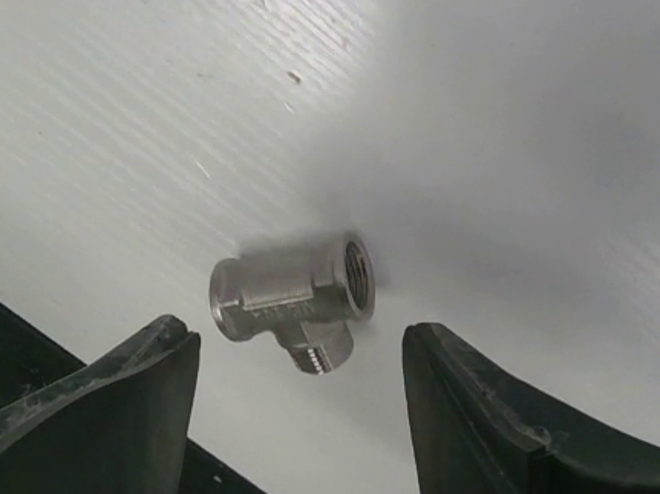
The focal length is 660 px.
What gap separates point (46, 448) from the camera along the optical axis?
7.3cm

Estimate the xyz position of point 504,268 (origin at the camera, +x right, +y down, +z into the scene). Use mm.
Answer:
(50, 6, 190)

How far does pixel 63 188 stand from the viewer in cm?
21.6

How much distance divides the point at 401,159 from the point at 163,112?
72 mm

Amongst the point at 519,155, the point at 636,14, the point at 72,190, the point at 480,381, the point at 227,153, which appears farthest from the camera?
the point at 72,190

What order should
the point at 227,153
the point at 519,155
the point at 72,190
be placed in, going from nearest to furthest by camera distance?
the point at 519,155 → the point at 227,153 → the point at 72,190

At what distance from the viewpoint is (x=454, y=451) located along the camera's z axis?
3.99 inches

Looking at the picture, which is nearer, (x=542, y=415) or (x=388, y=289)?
(x=542, y=415)

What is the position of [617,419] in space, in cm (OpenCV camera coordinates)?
(8.8, 5.3, 20.5)

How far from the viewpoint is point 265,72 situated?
18.1cm

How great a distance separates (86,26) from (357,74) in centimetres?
8.0

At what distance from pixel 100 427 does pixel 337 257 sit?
0.359 feet

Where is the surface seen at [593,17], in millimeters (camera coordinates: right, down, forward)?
(61, -54, 155)

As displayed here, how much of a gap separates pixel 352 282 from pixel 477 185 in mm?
43

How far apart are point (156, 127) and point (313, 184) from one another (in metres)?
0.050

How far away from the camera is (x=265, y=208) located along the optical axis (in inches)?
7.89

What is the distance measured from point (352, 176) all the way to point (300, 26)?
4.3 centimetres

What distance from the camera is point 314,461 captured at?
0.245 meters

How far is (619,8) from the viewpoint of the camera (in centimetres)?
15.3

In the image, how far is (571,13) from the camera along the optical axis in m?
0.156

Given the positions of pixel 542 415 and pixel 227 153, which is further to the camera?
pixel 227 153

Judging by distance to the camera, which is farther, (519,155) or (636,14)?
(519,155)

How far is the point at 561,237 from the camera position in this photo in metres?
0.182
